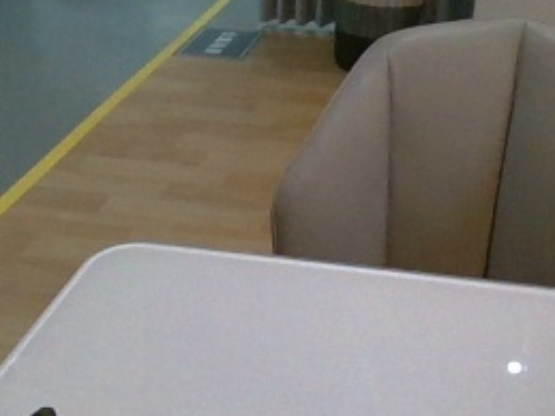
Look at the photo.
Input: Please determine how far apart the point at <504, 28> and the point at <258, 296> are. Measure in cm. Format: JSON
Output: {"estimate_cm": 36.3}
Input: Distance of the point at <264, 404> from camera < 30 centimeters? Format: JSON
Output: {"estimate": false}
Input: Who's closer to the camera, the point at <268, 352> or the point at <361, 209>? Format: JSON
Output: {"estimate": "point at <268, 352>"}
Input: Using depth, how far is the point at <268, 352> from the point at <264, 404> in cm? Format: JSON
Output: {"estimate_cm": 6.7}
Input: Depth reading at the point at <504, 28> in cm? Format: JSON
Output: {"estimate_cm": 85.0}
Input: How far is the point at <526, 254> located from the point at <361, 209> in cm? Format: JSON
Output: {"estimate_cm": 17.8}
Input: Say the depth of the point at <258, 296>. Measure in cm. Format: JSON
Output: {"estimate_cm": 77.6}
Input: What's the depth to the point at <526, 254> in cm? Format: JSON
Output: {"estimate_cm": 87.1}
